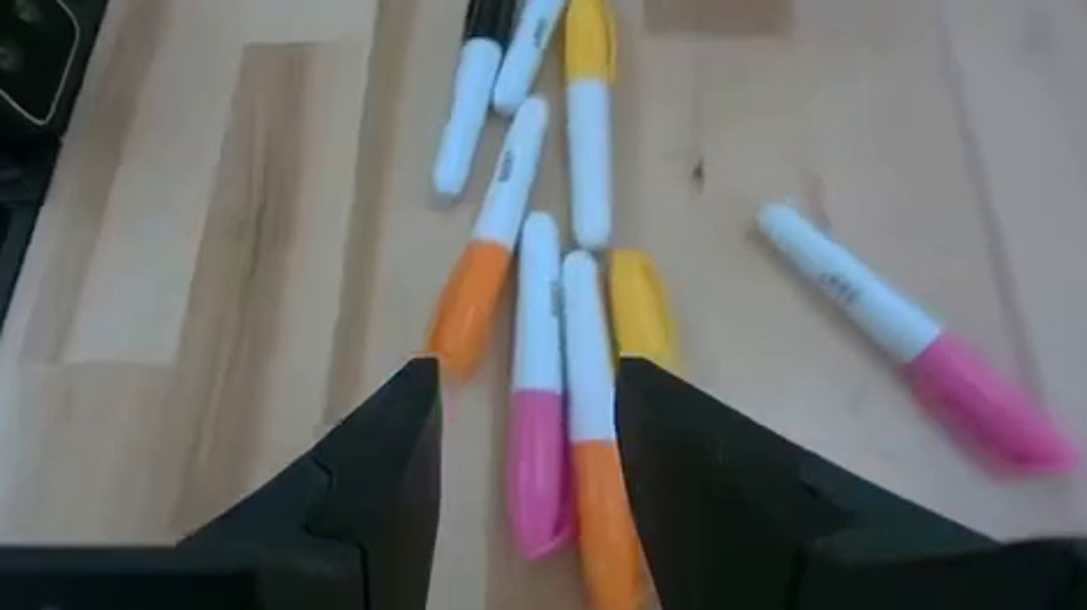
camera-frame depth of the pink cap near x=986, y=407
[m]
0.171
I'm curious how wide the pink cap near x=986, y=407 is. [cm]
1.7
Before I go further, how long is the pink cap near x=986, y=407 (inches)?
1.5
